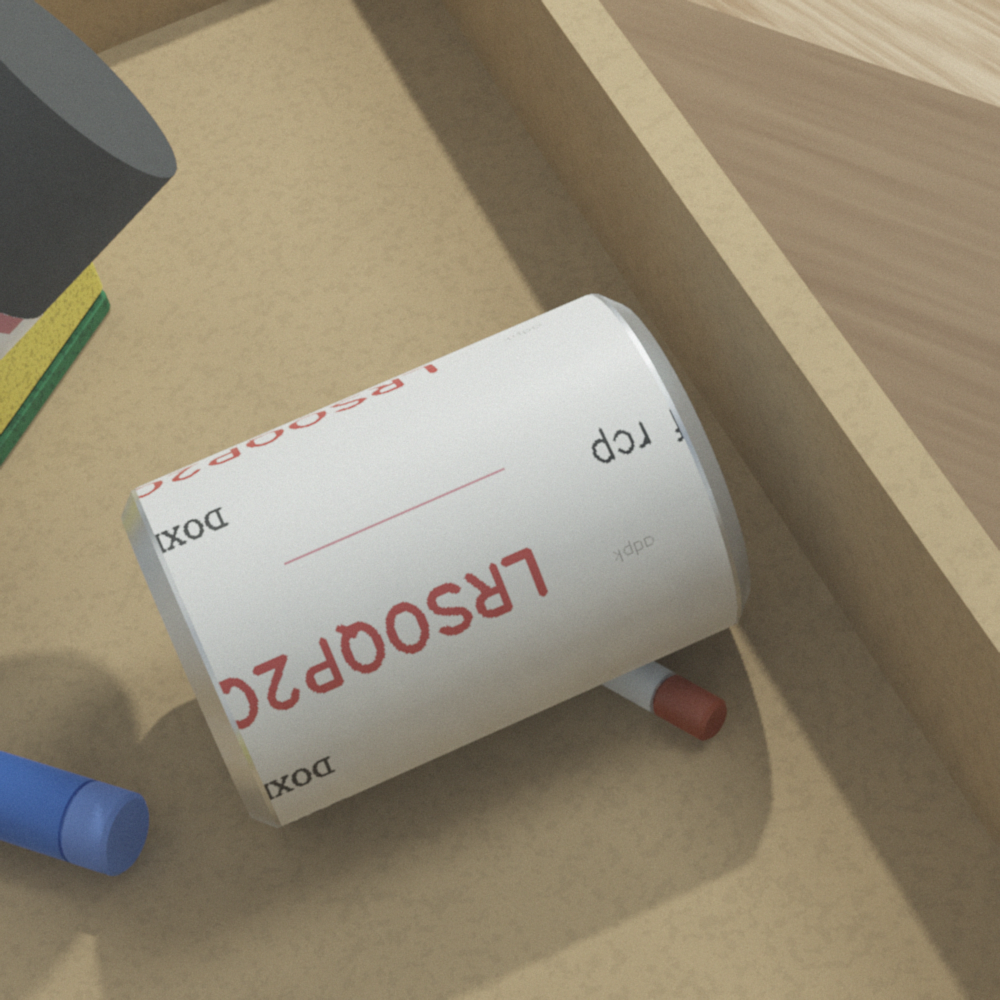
Query: How much deeper does point (x=963, y=102) sit in the image than point (x=799, y=984)?
Result: Roughly 149 millimeters
Query: How much deeper does point (x=717, y=427) sit in the image than the can at (x=441, y=556)?
Result: Roughly 95 millimeters
Query: For this photo, is point (x=679, y=964) or point (x=565, y=121) closer to the camera?
Result: Point (x=679, y=964)
Query: what is distance of point (x=324, y=982) to the camera
Result: Roughly 525 millimeters
Query: Depth reading at point (x=868, y=710)?
Result: Roughly 543 millimeters
Query: So how far is point (x=963, y=102) from the can at (x=441, y=556)?
Result: Roughly 225 millimeters
